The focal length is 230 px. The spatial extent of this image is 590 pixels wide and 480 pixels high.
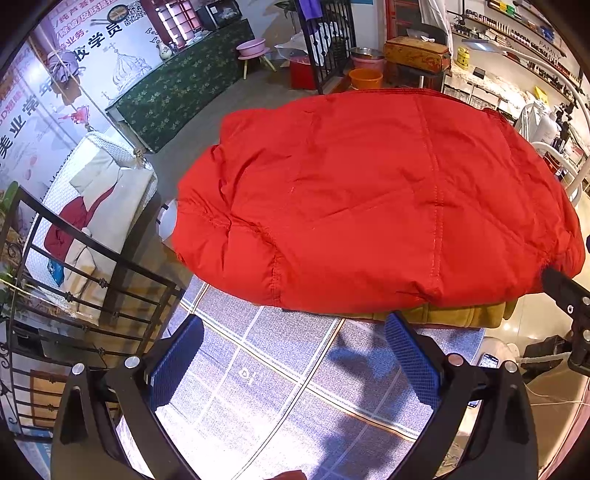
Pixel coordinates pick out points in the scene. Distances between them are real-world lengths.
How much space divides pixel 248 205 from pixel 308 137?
9.0 cm

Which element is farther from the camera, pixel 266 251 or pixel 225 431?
pixel 225 431

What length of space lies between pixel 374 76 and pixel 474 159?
193.9 cm

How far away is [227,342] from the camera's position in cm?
46.3

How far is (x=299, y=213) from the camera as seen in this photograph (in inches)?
7.40

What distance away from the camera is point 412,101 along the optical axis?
0.564ft

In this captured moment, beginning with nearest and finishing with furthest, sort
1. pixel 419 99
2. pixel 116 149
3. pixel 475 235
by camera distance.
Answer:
pixel 475 235
pixel 419 99
pixel 116 149

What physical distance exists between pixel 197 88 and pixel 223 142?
7.608ft

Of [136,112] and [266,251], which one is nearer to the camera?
[266,251]

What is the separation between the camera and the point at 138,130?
60.68 inches

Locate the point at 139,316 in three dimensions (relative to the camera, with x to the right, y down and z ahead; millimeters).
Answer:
(-949, 423, 1108)

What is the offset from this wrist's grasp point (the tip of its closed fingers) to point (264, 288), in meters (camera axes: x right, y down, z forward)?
(-0.028, 0.003, 0.074)

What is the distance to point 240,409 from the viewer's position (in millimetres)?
390

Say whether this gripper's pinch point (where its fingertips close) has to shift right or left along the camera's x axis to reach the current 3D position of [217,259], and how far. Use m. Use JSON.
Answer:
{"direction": "left", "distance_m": 0.074}

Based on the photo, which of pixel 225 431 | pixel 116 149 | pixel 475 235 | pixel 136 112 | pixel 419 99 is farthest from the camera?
pixel 136 112

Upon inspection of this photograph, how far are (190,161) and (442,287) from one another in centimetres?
183.8

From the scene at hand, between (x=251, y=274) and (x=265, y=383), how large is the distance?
32.8 centimetres

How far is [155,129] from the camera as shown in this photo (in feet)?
5.477

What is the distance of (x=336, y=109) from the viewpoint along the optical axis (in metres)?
0.206

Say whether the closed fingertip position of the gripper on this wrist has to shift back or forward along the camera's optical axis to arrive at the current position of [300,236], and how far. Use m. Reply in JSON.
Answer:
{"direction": "forward", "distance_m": 0.053}

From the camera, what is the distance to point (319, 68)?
1.309 m

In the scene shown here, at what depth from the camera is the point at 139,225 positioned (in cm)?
142.5

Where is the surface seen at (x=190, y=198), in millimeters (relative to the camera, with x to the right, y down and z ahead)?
(-120, -57, 240)

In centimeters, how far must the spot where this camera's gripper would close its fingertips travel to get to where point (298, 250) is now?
6.2

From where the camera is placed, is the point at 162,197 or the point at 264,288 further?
the point at 162,197

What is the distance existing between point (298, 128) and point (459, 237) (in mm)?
185

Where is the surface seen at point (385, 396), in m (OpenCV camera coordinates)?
(0.170, 0.279, 0.334)
